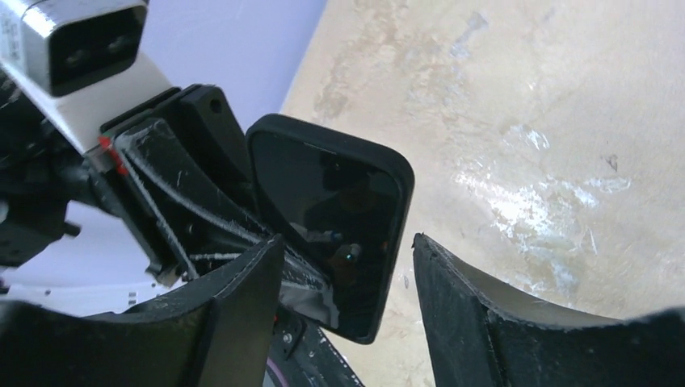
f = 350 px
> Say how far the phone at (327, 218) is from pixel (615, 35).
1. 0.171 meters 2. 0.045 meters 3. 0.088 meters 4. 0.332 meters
4
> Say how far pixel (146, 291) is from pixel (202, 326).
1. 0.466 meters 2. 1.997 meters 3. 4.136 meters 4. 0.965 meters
1
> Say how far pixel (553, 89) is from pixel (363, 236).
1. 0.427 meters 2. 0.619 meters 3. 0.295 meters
3
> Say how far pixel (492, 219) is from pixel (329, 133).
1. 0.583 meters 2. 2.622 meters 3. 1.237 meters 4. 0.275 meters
4
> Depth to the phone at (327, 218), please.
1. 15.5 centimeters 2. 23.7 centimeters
1
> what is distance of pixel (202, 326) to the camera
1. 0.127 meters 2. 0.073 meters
2
